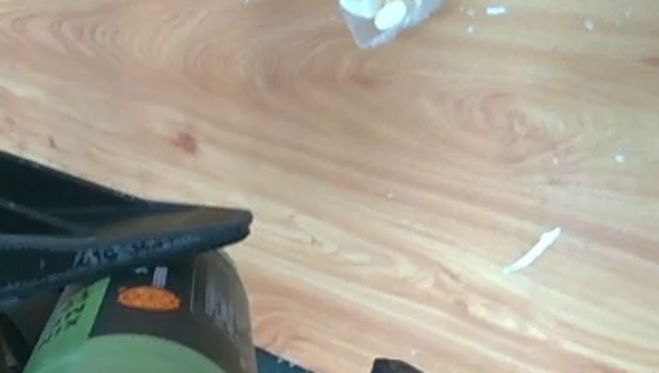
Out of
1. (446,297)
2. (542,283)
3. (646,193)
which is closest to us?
(646,193)

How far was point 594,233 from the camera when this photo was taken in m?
0.378

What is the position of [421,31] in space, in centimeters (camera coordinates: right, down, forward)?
(3.9, -6.9, 39.9)

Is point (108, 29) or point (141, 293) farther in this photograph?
point (108, 29)

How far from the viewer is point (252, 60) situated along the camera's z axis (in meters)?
0.454

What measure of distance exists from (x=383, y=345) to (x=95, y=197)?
10.96 inches

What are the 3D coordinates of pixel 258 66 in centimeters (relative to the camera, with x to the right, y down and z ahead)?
(-4.0, -6.4, 45.3)

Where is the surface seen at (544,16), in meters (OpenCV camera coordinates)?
(0.085, -0.068, 0.369)

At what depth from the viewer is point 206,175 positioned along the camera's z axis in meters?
0.494

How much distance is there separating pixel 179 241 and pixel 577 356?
0.870 ft

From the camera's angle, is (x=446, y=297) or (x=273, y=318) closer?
(x=446, y=297)

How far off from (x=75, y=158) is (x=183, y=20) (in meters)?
0.144

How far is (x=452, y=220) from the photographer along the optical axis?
0.413m

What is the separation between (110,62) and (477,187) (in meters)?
0.247

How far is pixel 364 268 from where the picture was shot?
17.60 inches

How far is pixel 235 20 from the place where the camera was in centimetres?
45.4

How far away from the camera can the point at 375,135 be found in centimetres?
42.5

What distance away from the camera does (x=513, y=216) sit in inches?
15.59

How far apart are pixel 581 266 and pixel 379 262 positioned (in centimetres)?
10.0

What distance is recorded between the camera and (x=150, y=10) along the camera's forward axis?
0.487m

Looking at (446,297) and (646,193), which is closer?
(646,193)

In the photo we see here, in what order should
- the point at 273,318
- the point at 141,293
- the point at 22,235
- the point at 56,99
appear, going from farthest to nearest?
the point at 56,99, the point at 273,318, the point at 22,235, the point at 141,293

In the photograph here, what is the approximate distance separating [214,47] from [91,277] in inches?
12.29
